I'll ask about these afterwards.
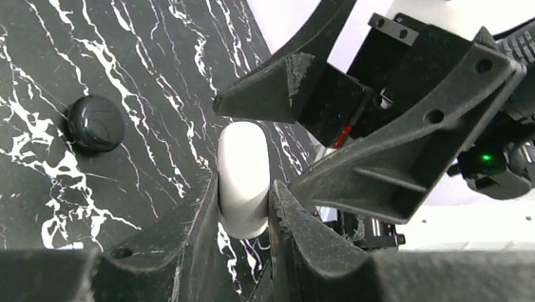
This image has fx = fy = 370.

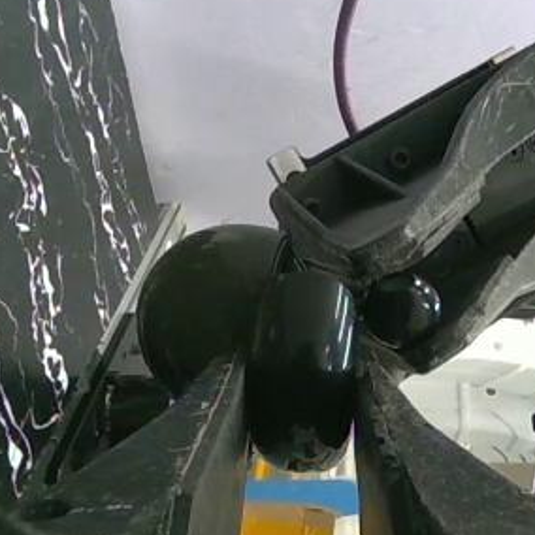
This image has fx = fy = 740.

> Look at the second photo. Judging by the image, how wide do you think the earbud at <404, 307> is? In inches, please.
Roughly 0.6 in.
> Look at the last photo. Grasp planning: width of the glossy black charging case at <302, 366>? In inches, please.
Roughly 0.8 in.
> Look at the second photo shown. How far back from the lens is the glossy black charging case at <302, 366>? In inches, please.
Roughly 5.2 in.
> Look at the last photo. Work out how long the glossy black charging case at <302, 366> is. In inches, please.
Roughly 1.5 in.
